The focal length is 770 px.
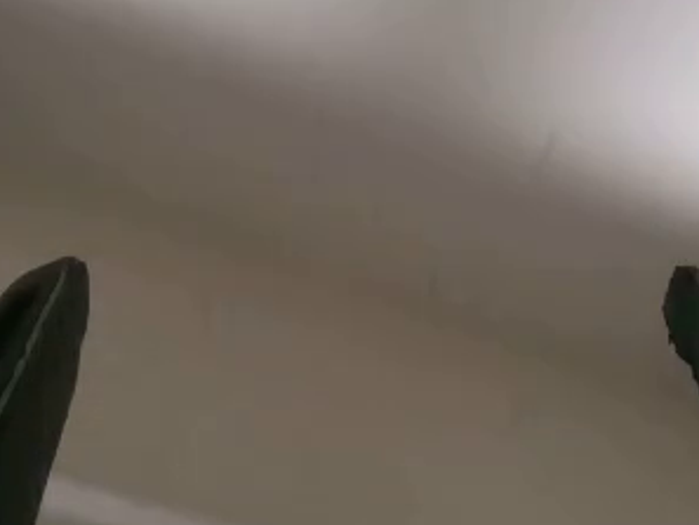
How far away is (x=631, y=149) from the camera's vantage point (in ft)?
0.869

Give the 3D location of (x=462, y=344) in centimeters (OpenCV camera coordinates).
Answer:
(4.3, 3.2, 29.4)

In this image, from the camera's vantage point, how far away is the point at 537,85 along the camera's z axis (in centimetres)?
25.4

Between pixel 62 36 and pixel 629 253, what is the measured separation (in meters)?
0.207

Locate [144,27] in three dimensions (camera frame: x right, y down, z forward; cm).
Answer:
(-6.4, -7.3, 24.3)

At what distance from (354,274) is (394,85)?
0.231 feet

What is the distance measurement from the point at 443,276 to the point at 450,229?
0.019m

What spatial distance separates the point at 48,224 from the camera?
25.7 centimetres

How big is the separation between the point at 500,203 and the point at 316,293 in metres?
0.073

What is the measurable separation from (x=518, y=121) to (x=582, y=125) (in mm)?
21

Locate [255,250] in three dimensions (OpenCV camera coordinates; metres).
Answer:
(-0.034, -0.004, 0.278)

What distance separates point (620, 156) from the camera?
0.266 metres

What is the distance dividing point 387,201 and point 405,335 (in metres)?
0.051

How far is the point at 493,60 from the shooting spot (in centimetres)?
24.9

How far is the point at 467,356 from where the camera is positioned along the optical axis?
0.292 m

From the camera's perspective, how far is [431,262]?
284 millimetres

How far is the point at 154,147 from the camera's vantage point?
0.261 meters

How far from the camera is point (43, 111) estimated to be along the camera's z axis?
0.255 metres
